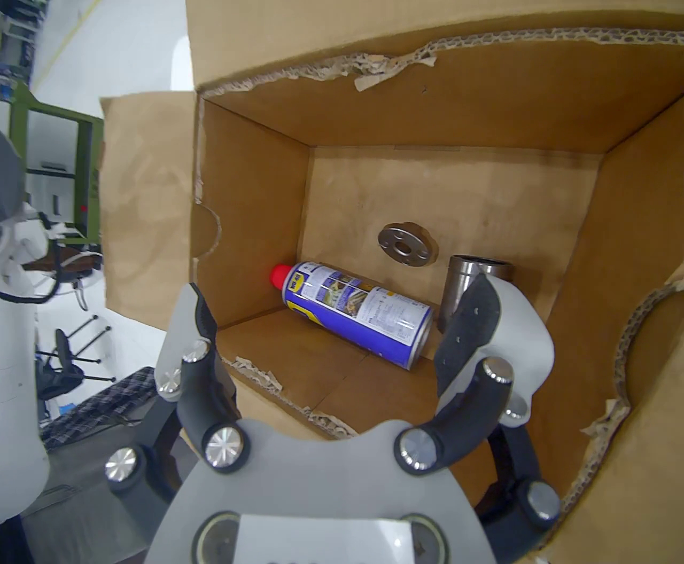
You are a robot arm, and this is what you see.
### What would you say the width of the spray can is? Tell me briefly.
In reality, the spray can is 0.064 metres wide.

### Tell me the distance between the cardboard box @ (481, 106) and the red cap @ (279, 274). Answer in a sentence.
The red cap lies at a distance from the cardboard box of about 0.264 metres.

